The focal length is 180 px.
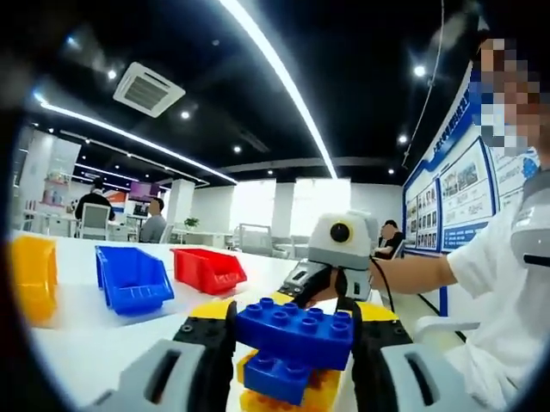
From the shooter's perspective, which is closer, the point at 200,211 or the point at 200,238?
the point at 200,238

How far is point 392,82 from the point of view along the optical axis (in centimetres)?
158.2

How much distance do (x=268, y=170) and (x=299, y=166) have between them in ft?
3.585

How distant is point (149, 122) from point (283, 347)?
4.132 m

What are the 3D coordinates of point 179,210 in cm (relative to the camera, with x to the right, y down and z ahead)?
(-316.2, 8.5, 542.6)

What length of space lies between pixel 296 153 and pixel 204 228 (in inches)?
149.03

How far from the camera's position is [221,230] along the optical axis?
18.221 ft

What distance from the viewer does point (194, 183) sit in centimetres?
609.2

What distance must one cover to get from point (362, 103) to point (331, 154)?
6.018 ft

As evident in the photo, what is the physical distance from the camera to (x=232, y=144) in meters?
3.935

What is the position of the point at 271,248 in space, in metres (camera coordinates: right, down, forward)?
(-0.047, 0.543, 2.308)

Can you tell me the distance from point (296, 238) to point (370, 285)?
8.195 feet

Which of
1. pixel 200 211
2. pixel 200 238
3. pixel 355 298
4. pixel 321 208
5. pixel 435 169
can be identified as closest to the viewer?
pixel 355 298

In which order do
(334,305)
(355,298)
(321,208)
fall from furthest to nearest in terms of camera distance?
(321,208) → (334,305) → (355,298)

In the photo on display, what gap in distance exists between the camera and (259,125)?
320.4cm

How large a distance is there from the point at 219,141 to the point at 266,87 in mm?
1944

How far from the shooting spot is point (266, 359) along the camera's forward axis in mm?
64

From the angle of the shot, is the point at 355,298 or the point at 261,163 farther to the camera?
the point at 261,163

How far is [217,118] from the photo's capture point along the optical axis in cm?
294.4

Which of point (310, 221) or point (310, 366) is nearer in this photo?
point (310, 366)

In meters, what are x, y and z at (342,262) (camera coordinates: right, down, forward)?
(0.079, 0.066, 0.194)

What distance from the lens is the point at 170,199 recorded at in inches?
216.07

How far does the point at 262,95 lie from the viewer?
7.804ft
